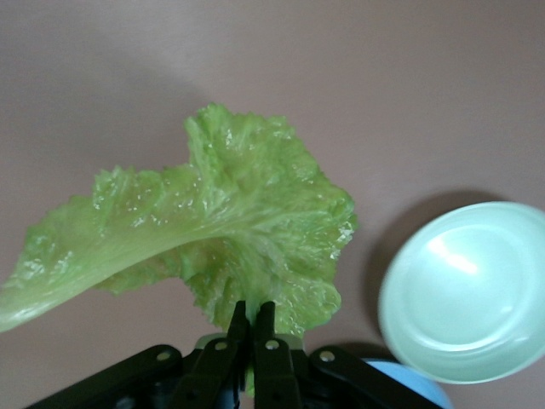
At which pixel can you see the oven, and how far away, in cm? I can't answer that: there isn't an oven in the photo.
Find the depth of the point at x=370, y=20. 29.3 cm.
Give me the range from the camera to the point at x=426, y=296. 34.5 cm.
